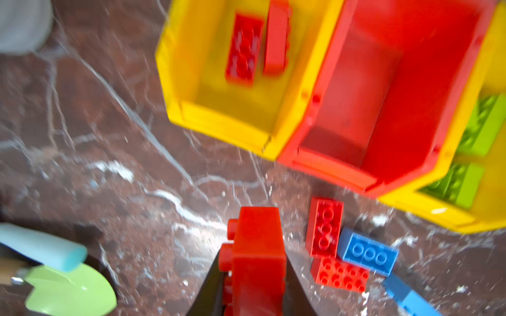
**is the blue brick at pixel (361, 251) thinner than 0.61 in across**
No.

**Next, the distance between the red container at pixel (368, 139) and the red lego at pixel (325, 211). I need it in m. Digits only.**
0.100

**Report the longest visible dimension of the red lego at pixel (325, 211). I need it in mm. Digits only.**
67

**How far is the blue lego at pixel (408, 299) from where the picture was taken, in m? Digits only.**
0.213

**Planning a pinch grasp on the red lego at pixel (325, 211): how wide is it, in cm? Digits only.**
3.7

